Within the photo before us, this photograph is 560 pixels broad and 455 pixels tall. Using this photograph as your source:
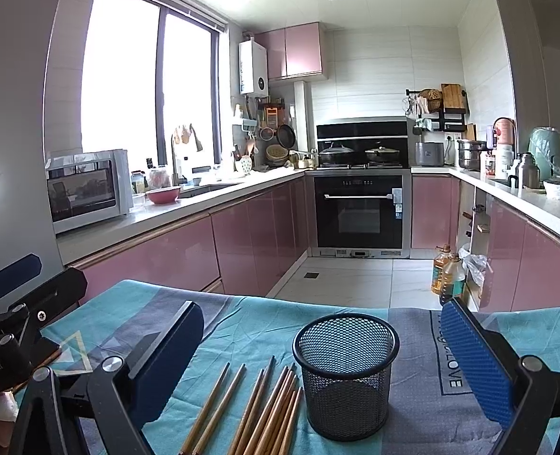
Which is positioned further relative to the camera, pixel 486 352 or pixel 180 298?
pixel 180 298

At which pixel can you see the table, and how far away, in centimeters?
[557, 331], 24.9 centimeters

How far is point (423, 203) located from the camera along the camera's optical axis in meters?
2.17

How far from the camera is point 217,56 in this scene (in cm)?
228.4

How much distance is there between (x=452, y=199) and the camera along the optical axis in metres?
2.06

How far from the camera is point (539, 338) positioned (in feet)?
0.83

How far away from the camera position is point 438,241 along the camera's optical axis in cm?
220.9

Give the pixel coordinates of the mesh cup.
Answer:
(346, 373)

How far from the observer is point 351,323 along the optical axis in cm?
25.4

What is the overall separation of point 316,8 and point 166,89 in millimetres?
1468

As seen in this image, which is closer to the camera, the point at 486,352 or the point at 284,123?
the point at 486,352

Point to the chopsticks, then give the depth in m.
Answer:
(248, 423), 0.240 m

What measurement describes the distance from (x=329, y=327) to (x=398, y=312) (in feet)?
0.60

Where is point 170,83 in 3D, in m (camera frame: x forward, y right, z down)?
(1.856, -0.839, -1.033)

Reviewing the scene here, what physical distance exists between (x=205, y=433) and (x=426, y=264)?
7.746ft

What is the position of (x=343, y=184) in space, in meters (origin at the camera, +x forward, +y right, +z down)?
(2.393, 0.531, -0.364)

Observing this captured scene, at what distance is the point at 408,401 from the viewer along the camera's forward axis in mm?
240

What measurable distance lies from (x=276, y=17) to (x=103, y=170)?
2.24 metres

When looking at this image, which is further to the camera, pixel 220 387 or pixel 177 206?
pixel 177 206

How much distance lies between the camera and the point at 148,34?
60.59 inches
